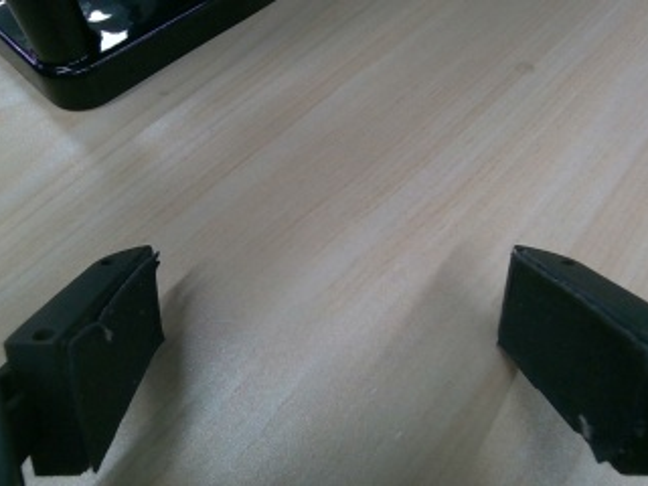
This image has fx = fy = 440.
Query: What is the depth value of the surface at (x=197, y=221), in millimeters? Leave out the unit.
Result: 114
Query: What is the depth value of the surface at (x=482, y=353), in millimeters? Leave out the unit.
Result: 103
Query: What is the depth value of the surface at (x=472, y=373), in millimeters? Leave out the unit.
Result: 101
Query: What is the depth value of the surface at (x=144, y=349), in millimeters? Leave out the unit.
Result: 80
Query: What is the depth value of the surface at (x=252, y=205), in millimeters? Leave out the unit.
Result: 118
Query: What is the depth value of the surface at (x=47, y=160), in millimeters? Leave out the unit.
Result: 119
